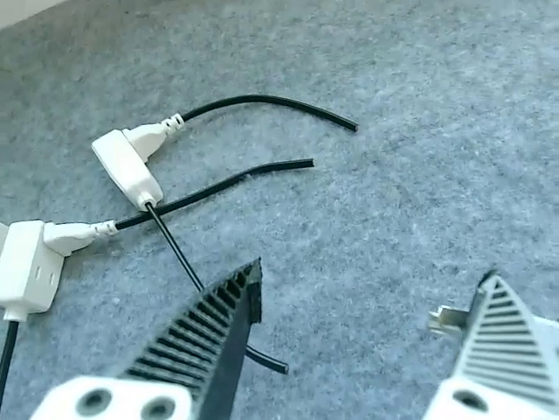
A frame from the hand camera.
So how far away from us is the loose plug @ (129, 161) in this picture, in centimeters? Roughly 23.4 centimeters
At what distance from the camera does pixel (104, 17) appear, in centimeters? Roughly 33.5 centimeters
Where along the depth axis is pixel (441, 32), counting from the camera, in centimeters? Roughly 26.2 centimeters
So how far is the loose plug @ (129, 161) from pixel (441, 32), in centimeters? Roughly 21.7 centimeters
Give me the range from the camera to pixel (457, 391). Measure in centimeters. Roughly 7.2 centimeters
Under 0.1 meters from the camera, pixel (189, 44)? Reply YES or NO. NO
